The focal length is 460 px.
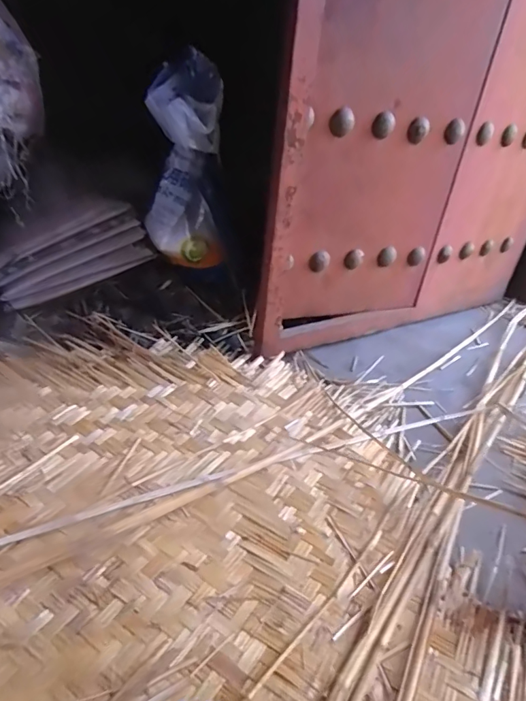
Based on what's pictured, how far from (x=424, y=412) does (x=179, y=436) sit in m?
0.65

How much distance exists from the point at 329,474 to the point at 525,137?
120.0cm

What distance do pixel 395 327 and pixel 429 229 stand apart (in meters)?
0.32

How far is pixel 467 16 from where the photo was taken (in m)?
1.11

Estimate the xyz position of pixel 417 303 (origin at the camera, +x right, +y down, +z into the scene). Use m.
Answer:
(0.529, -0.151, 1.559)

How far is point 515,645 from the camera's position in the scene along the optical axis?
2.114 ft

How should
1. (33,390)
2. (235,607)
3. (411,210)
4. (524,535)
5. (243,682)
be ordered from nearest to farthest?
(243,682)
(235,607)
(524,535)
(33,390)
(411,210)

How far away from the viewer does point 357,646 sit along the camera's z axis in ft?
2.03

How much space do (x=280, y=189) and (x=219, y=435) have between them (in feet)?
1.82

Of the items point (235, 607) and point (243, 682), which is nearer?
point (243, 682)

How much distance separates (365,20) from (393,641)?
3.871 feet

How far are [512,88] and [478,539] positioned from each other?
46.40 inches

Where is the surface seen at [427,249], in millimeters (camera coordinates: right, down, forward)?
(521, -310, 1452)

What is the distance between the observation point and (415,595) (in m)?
0.70

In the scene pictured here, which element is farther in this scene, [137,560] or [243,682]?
[137,560]

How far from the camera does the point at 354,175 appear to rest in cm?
123.1

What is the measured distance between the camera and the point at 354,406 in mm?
1102

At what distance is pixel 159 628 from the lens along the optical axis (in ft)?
2.10

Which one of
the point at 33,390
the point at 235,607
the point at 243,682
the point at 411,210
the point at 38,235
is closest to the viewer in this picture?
the point at 243,682

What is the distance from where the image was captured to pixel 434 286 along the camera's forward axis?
1.57 m

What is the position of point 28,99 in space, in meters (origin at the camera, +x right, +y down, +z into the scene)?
(-0.543, -0.577, 1.137)

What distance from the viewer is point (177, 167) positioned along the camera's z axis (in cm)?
129.1

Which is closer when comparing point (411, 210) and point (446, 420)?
point (446, 420)
